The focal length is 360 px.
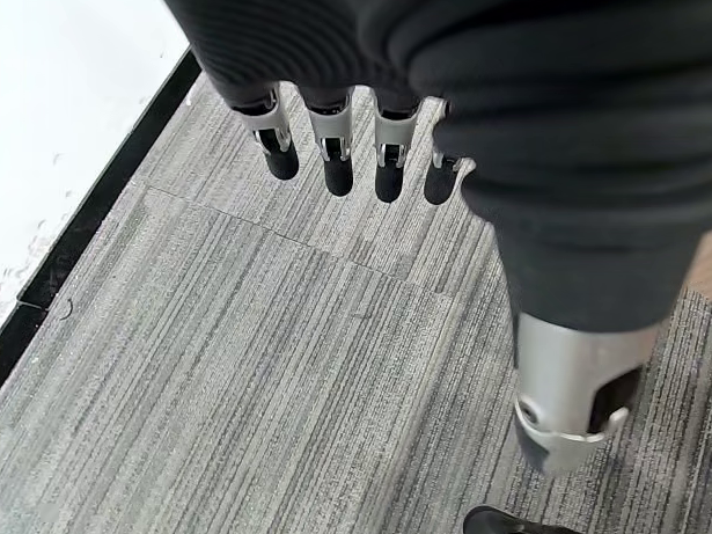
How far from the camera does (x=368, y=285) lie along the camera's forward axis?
1.758 feet

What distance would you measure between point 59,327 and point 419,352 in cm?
60.9

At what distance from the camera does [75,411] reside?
0.564 m

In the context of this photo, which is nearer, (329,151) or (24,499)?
(329,151)

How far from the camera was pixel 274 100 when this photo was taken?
0.134 meters

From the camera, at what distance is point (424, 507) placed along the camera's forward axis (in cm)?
42.0

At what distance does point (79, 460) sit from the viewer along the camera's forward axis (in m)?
0.534

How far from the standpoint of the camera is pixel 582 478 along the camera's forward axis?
394 millimetres

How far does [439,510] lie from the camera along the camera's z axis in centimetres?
41.5

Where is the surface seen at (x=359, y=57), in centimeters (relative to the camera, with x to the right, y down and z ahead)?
(0.1, -3.9, 7.0)

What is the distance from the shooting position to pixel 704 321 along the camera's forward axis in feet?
1.375

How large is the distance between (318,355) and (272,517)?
209 millimetres

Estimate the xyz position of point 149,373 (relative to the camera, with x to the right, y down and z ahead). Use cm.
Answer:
(-31.8, 16.4, 56.1)

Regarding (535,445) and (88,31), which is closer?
(535,445)

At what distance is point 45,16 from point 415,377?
741 mm

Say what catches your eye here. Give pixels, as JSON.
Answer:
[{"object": "grey carpet", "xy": [215, 367]}, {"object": "black strip", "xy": [88, 216]}]

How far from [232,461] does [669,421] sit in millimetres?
537
